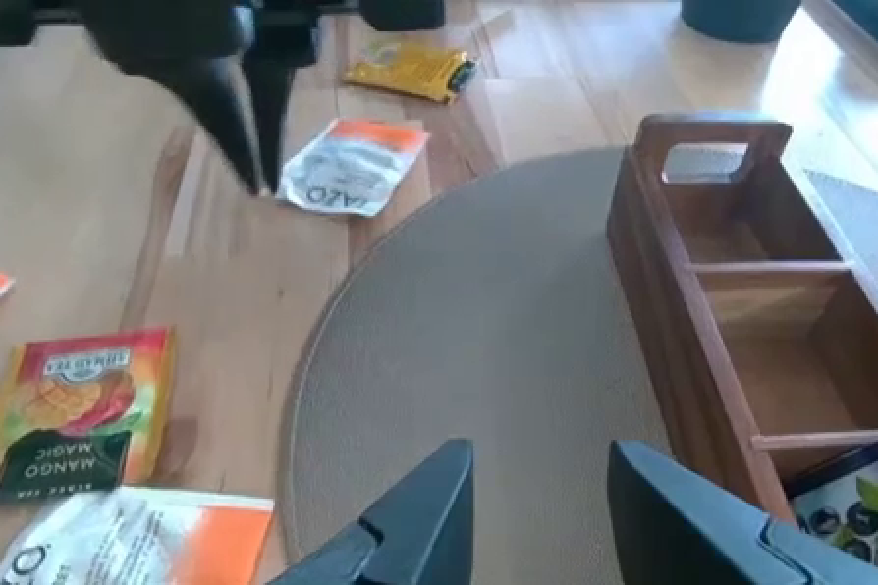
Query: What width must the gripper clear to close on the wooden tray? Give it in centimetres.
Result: 9.1
